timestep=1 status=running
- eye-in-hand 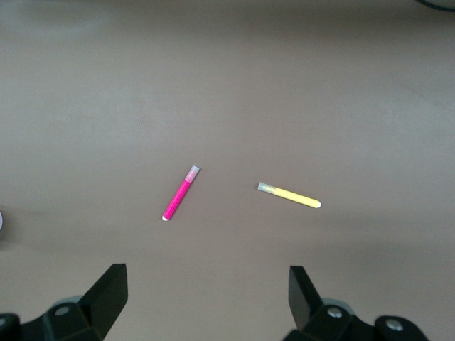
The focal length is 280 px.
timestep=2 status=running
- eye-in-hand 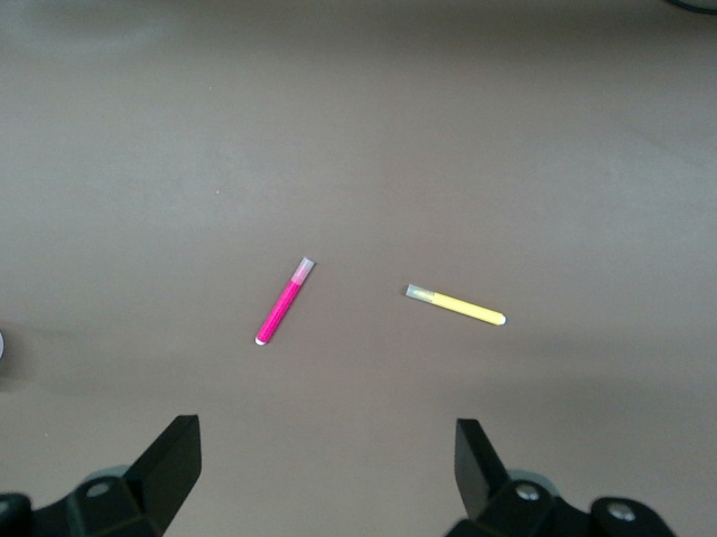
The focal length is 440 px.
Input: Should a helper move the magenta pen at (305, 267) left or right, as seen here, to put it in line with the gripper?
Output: Right
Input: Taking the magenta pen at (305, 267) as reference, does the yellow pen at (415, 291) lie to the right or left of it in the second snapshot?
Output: Right
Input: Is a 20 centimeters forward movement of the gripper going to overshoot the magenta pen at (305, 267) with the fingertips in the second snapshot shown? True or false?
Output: False
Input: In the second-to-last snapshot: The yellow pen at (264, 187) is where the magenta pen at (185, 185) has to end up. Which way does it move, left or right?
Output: Right
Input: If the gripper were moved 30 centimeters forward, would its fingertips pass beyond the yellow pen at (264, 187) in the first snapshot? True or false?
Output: False
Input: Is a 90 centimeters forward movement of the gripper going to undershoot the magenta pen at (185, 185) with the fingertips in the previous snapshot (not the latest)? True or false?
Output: False
